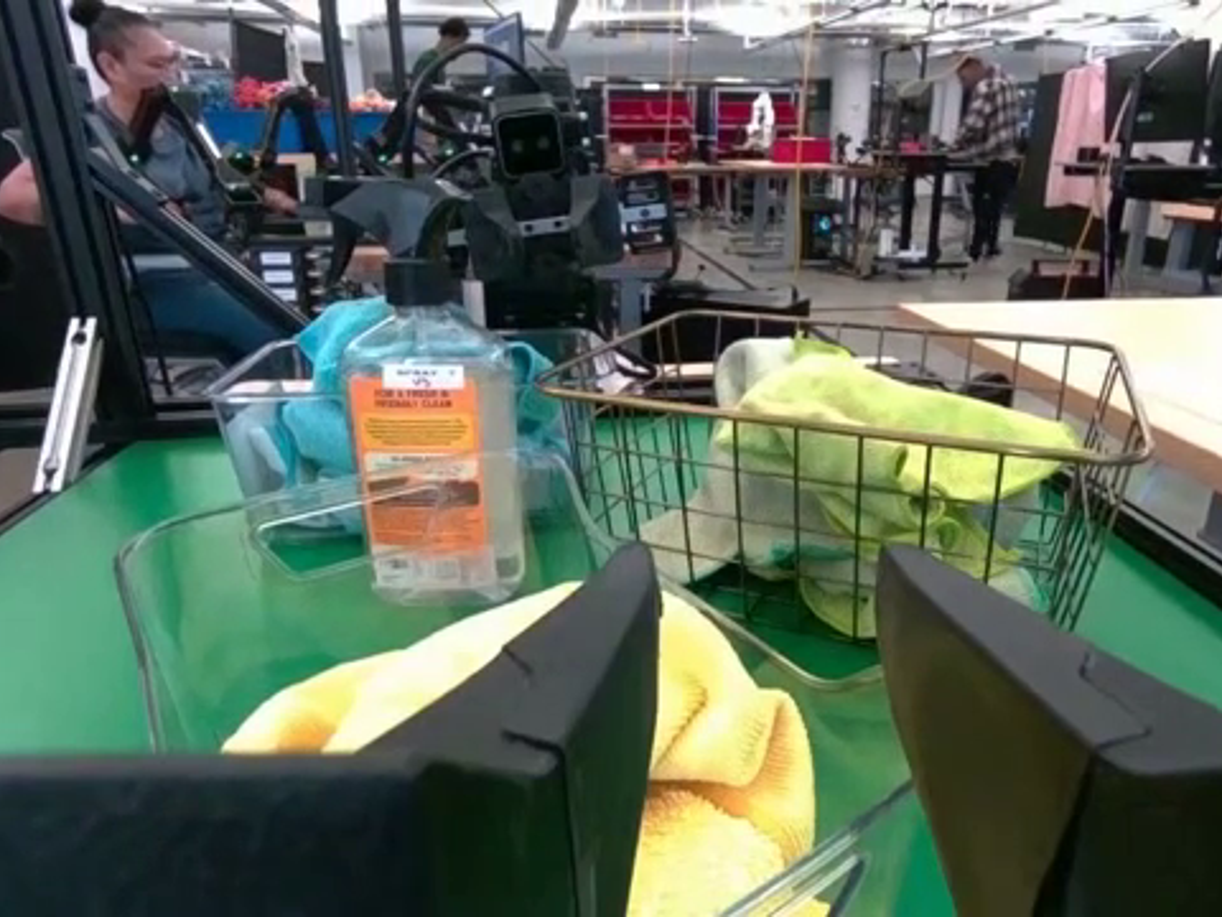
- the orange label width, estimated: 5.9 cm
- the small bottle width: 8.0 cm
- more distant of the yellow towel seen at (729, 813) / the orange label: The orange label
- depth of the cloth seen at (770, 523): 40.0 cm
- 3D dist the yellow towel seen at (729, 813) to the cloth seen at (770, 523): 19.2 cm
